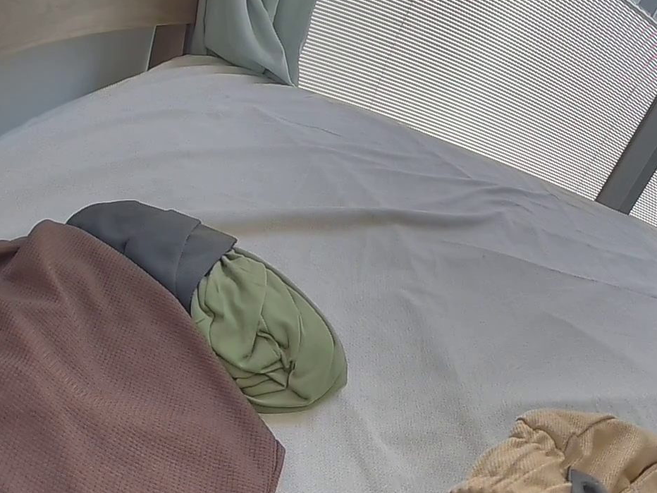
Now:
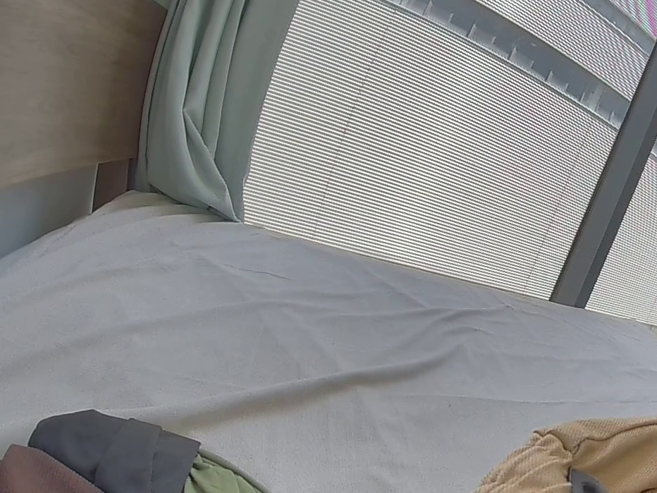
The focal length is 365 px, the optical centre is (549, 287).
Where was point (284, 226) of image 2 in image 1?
[339, 95]
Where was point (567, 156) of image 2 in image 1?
[630, 63]
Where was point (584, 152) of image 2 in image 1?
[646, 68]
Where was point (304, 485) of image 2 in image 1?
[331, 292]
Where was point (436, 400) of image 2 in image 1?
[470, 252]
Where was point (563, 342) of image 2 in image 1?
[603, 235]
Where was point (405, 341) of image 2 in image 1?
[447, 203]
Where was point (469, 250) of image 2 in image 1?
[518, 144]
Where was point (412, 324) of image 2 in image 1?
[456, 193]
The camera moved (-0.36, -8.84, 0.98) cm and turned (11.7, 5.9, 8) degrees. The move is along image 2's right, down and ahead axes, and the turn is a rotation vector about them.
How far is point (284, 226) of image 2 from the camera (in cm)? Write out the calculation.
In image 1: (339, 95)
Lens distortion: too large to triangulate
Depth: about 93.4 cm
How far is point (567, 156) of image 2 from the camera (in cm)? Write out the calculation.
In image 1: (630, 63)
Lens distortion: too large to triangulate
Depth: about 141.1 cm
